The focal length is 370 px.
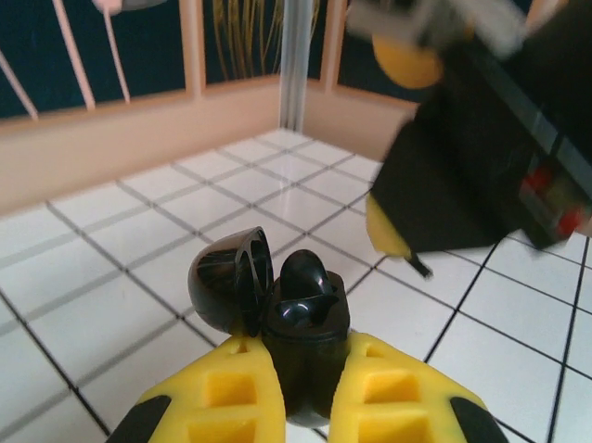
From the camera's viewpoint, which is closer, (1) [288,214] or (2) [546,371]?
(2) [546,371]

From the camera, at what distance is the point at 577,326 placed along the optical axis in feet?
1.244

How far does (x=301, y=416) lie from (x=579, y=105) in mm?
112

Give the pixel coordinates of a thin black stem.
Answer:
[421, 268]

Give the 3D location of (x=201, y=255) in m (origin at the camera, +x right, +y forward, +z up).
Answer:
(-0.023, 0.090, -0.008)

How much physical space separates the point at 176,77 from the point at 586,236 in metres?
0.677

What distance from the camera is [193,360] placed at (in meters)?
0.310

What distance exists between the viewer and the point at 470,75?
0.104 m

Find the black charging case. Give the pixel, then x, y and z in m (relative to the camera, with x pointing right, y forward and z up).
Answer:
(305,351), at (0.002, 0.076, -0.027)

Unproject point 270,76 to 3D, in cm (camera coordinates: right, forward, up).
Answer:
(-5.4, 77.3, 30.6)

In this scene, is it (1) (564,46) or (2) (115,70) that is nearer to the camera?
(1) (564,46)

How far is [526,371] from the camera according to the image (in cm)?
32.7

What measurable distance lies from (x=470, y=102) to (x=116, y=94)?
54.7 cm

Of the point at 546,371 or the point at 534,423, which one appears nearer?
the point at 534,423

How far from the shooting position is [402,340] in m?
0.346

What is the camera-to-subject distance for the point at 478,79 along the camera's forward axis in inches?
4.04

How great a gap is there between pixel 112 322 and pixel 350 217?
1.079ft

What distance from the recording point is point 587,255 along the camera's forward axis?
494 mm

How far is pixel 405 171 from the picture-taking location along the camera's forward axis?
5.80 inches
